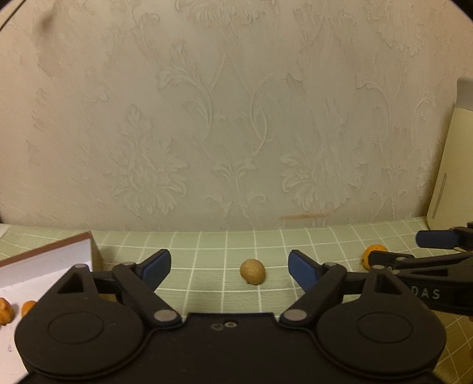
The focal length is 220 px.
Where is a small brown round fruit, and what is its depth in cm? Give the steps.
Pixel: (253, 272)
Edges: (246, 259), (259, 285)
Span in the image = √((259 - 246)² + (285 - 259)²) = 29 px
Physical span ≈ 3.0 cm
Depth = focal length · physical span / span in the image = 220 · 3.0 / 29 = 22.8 cm
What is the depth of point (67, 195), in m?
0.321
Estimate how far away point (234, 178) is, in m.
0.306
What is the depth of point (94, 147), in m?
0.285
